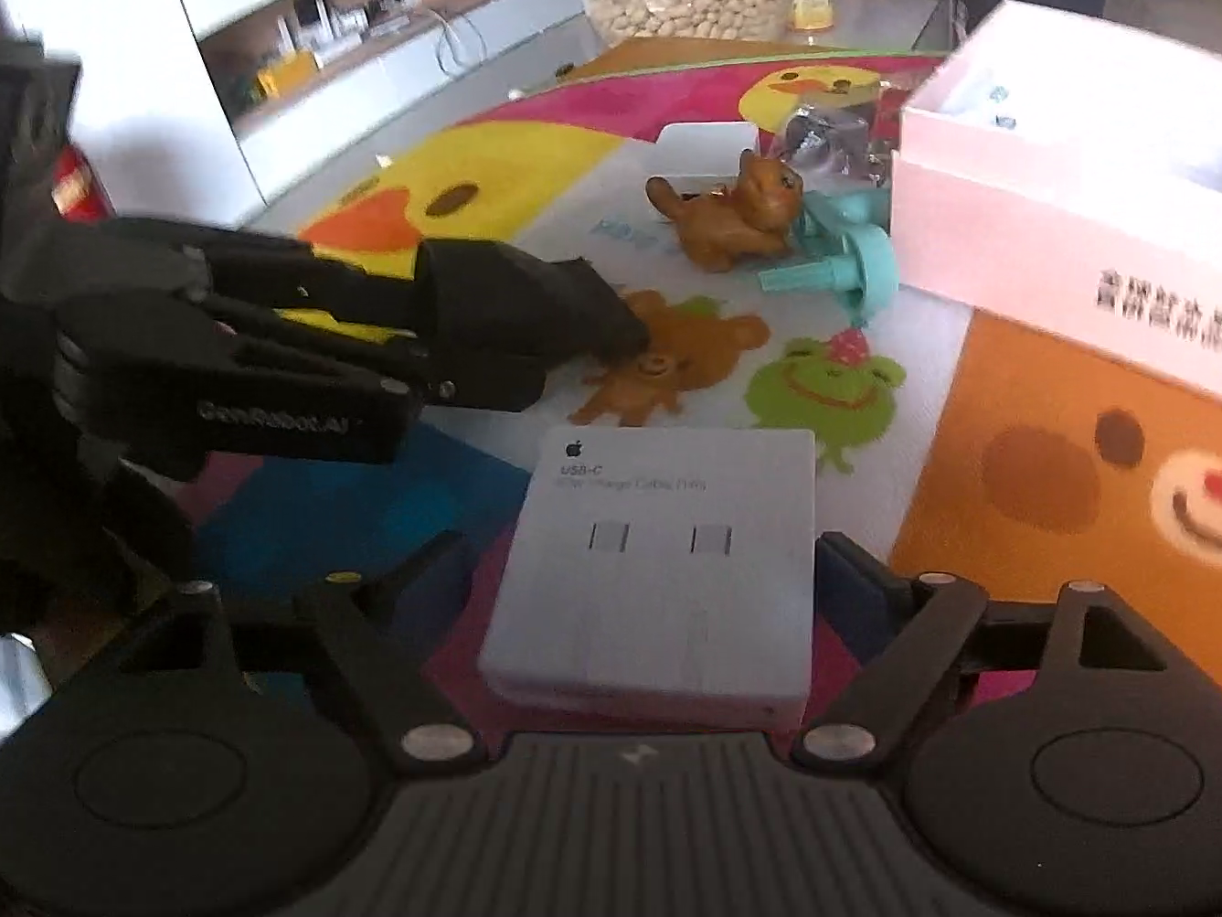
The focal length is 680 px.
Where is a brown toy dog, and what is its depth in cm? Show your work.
Location: (743, 219)
Edge pixels: (675, 228), (802, 192)
Span in pixels = sqrt((802 - 675)**2 + (228 - 192)**2) = 132 px
Real span ~ 4.8 cm
Depth = focal length * real span / span in pixels = 680 * 4.8 / 132 = 24.7 cm
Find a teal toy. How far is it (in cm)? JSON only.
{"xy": [839, 232], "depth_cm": 21.6}
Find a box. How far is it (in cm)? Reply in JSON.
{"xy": [1133, 195], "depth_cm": 15.1}
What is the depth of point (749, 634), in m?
0.113
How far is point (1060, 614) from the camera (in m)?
0.075
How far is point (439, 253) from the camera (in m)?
0.203
